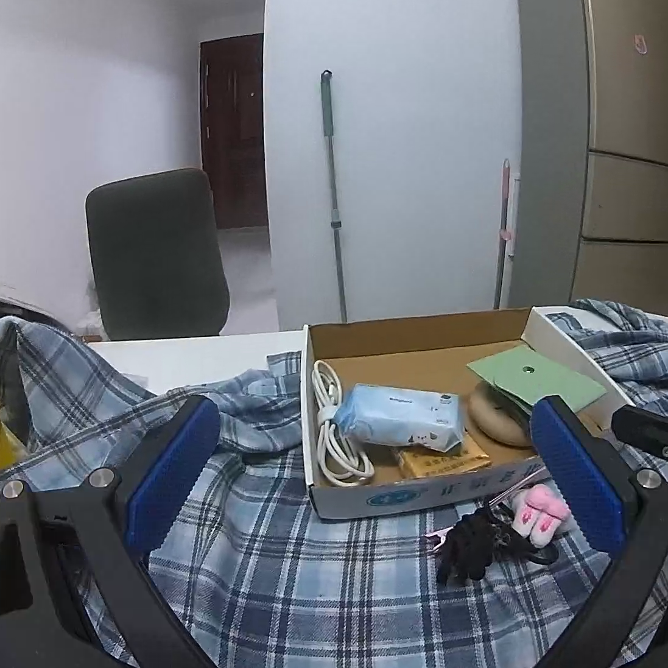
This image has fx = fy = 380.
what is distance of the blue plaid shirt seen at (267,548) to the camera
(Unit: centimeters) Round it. approximately 18 centimeters
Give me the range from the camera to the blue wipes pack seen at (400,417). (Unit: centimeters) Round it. approximately 23 centimeters
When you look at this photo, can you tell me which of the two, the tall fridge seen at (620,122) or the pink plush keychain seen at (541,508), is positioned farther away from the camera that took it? the tall fridge
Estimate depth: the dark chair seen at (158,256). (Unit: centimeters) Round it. approximately 86 centimeters
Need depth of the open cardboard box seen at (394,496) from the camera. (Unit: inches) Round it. approximately 8 inches
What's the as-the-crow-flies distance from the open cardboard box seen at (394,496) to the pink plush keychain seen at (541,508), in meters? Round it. approximately 0.09 meters
